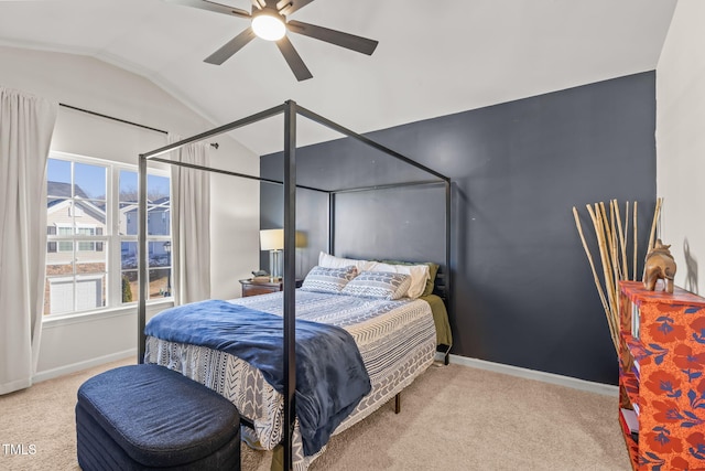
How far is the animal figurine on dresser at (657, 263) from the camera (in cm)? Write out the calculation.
Edges: (659, 239), (652, 290)
Physical size ≈ 26.4 cm
Size in pixels = sqrt((659 - 652)^2 + (290 - 239)^2) = 51 px
Focal length ≈ 340 px
Depth = focal length * physical size / size in pixels = 340 * 26.4 / 51 = 176.0 cm
